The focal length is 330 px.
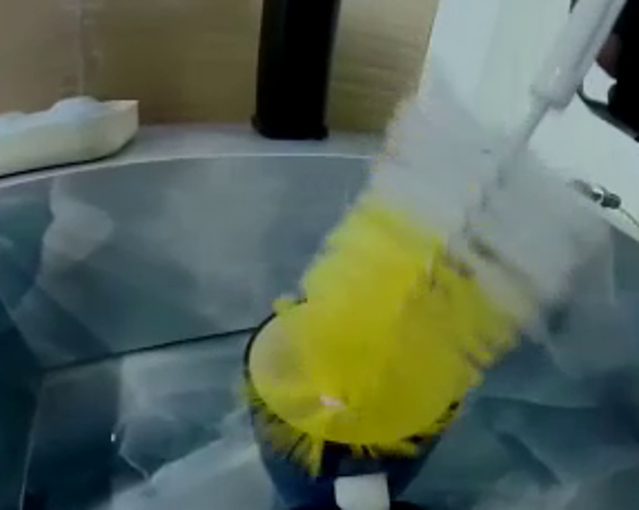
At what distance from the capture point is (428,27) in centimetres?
31.4

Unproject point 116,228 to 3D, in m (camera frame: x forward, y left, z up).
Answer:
(0.179, 0.112, 0.018)

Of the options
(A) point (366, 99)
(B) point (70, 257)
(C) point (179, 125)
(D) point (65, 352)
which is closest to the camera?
(B) point (70, 257)

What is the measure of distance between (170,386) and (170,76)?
24.4cm

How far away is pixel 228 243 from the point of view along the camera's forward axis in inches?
8.29

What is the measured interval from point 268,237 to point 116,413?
149 mm

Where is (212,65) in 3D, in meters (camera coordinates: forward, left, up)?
(0.277, 0.091, 0.162)

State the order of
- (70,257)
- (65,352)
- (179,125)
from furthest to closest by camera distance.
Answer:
(179,125), (65,352), (70,257)

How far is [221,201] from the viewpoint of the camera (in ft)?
0.647

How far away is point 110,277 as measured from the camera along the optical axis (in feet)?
0.626

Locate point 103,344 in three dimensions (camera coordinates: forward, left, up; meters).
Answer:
(0.210, 0.151, -0.055)

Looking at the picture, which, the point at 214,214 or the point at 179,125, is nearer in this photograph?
the point at 214,214

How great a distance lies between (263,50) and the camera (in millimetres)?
219

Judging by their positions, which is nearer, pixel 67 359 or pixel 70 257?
pixel 70 257

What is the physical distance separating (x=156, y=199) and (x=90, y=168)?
0.125 feet

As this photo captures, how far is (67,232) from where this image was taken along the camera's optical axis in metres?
0.168

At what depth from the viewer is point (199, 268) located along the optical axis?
0.693 feet

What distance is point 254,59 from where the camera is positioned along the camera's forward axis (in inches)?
11.26

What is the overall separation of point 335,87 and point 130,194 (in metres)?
0.221

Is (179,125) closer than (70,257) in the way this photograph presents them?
No

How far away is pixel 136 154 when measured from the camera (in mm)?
180

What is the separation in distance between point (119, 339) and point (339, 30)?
310 mm

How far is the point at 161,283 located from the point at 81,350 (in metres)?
0.080
